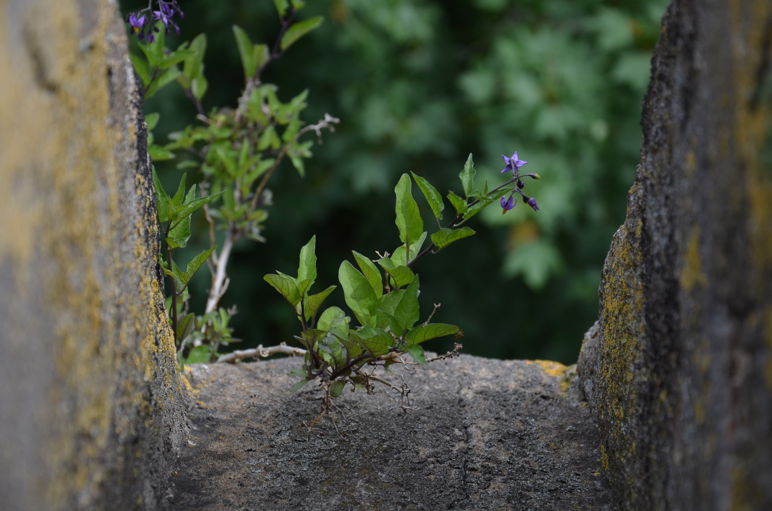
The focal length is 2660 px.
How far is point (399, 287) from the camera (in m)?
1.41
